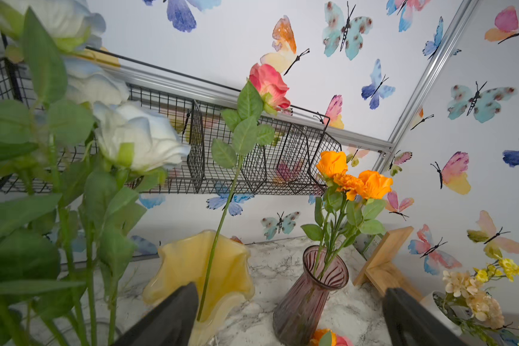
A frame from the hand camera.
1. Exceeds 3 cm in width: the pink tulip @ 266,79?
yes
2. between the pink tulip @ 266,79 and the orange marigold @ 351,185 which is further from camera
Checking the pink tulip @ 266,79 against the orange marigold @ 351,185, the farther from the camera turns out to be the orange marigold.
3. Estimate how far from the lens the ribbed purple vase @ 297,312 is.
The estimated depth of the ribbed purple vase @ 297,312 from the camera is 41.3 cm.
